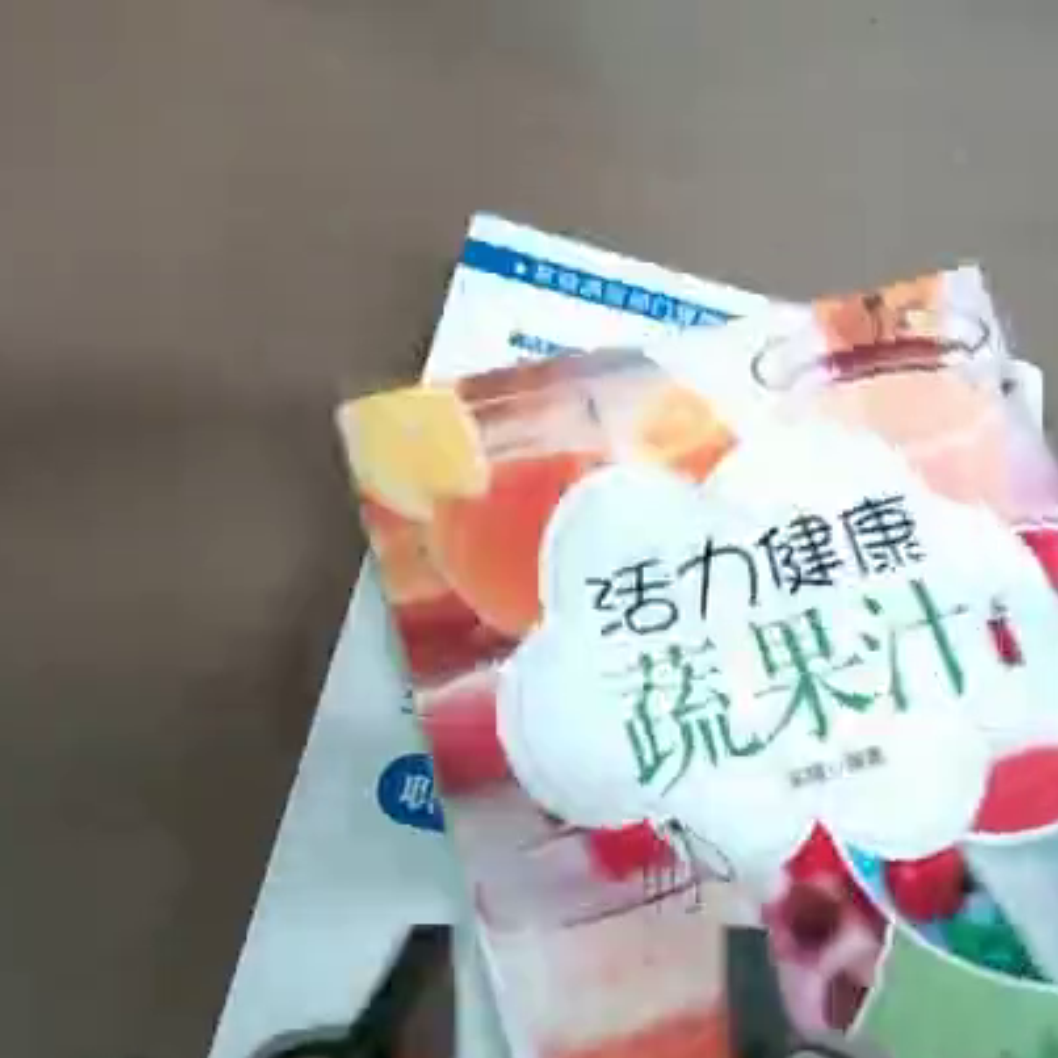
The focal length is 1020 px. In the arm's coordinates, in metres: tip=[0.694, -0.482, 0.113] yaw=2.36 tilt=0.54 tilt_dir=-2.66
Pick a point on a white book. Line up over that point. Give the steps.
White book: at (334, 867)
Going straight down, the gripper lands at: (557, 997)
Gap right in the picture ≈ -0.050 m
Gap up in the picture ≈ 0.026 m
Picture right, in the arm's axes = (cos(yaw), sin(yaw)) = (cos(2.36), sin(2.36)) = (-0.710, 0.704)
Picture up, in the arm's axes = (-sin(yaw), cos(yaw)) = (-0.704, -0.710)
Move = gap right × picture right + gap up × picture up = -0.050 × (-0.710, 0.704) + 0.026 × (-0.704, -0.710) = (0.017, -0.054) m
Target = tip + move = (0.694, -0.482) + (0.017, -0.054) = (0.711, -0.536) m
Length of the move = √(0.017² + (-0.054)²) = 0.057 m
Lined up already (within 0.02 m)? 0.057 ≥ 0.02, so no
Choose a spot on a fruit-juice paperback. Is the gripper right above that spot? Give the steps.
Fruit-juice paperback: at (710, 686)
Going straight down, the gripper lands at: (557, 997)
Gap right in the picture ≈ 0.034 m
Gap up in the picture ≈ 0.072 m
Picture right, in the arm's axes = (cos(yaw), sin(yaw)) = (cos(2.36), sin(2.36)) = (-0.710, 0.704)
Picture up, in the arm's axes = (-sin(yaw), cos(yaw)) = (-0.704, -0.710)
Move = gap right × picture right + gap up × picture up = 0.034 × (-0.710, 0.704) + 0.072 × (-0.704, -0.710) = (-0.075, -0.027) m
Target = tip + move = (0.694, -0.482) + (-0.075, -0.027) = (0.619, -0.509) m
Length of the move = √((-0.075)² + (-0.027)²) = 0.080 m
Lined up (within 0.02 m)? 0.080 ≥ 0.02, so no
